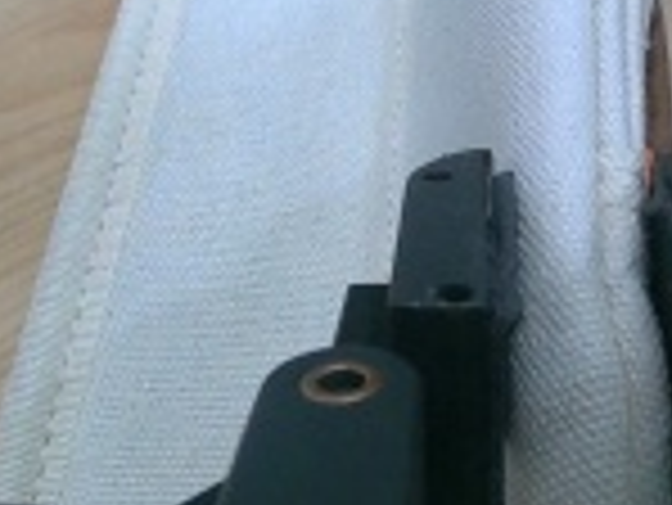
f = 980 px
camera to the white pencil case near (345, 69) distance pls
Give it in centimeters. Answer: 20.1 cm
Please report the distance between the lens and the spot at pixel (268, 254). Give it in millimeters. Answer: 183 mm
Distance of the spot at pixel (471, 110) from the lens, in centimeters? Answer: 14.8 cm
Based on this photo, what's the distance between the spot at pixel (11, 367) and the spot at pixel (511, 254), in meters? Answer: 0.103 m
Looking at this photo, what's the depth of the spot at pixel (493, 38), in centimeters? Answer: 14.4 cm
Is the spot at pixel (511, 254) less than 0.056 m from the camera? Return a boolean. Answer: False
